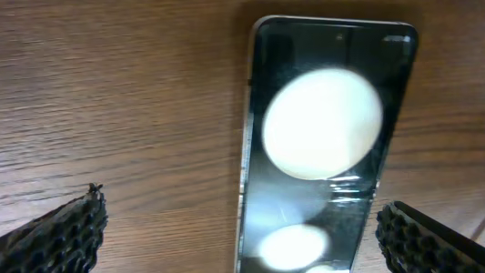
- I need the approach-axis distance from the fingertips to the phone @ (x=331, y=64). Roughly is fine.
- About 2in, forward only.
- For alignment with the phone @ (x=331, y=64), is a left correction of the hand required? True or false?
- False
